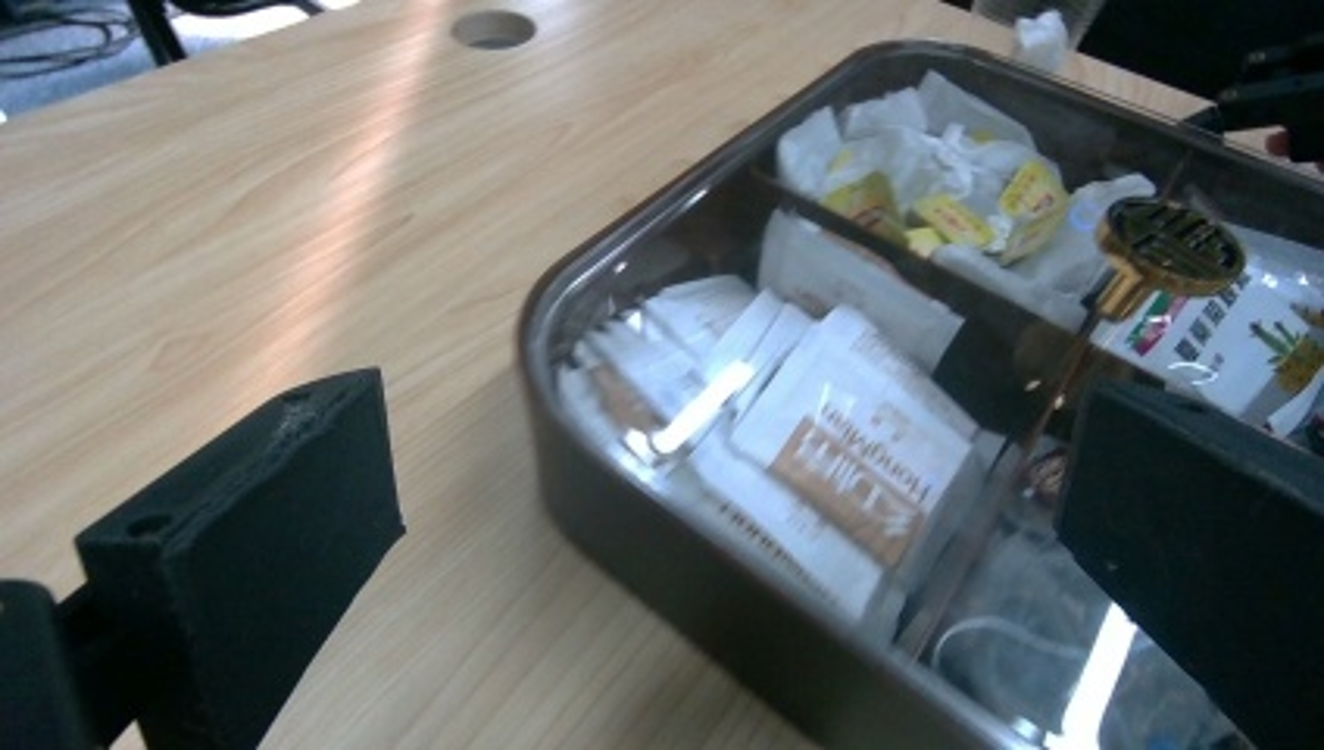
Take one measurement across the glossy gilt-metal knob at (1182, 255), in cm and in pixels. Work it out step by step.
Physical size ≈ 3.1 cm
Edge pixels: (1110, 258), (1241, 253)
Apparent size = √((1241 - 1110)² + (258 - 253)²) = 131 px
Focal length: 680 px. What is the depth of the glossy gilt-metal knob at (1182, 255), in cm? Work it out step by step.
Distance from the camera = focal length × physical size / apparent size = 680 × 3.1 / 131 = 16.1 cm
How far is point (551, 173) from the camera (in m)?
0.317
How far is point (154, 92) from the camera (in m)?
0.341
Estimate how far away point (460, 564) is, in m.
0.198
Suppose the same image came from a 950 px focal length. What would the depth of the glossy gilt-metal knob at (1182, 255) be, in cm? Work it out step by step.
Distance from the camera = focal length × physical size / apparent size = 950 × 3.1 / 131 = 22.5 cm
